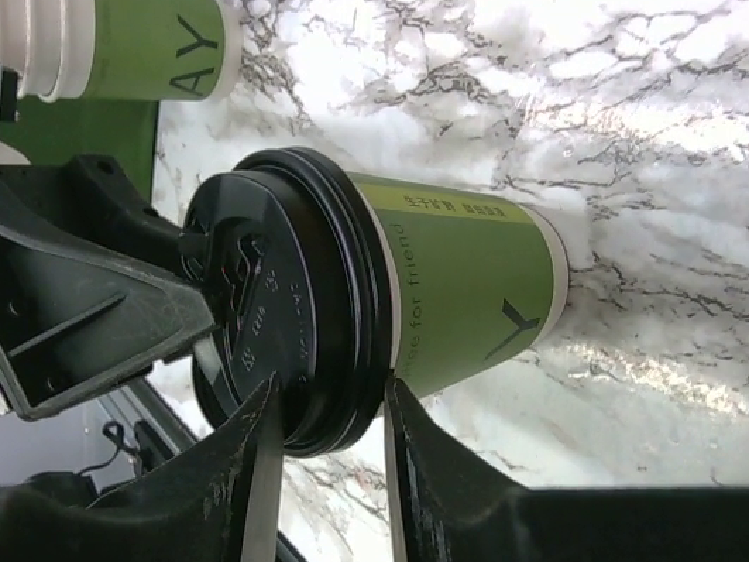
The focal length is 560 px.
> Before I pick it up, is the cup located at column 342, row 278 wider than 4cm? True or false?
True
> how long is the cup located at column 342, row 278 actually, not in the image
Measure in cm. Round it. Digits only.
11
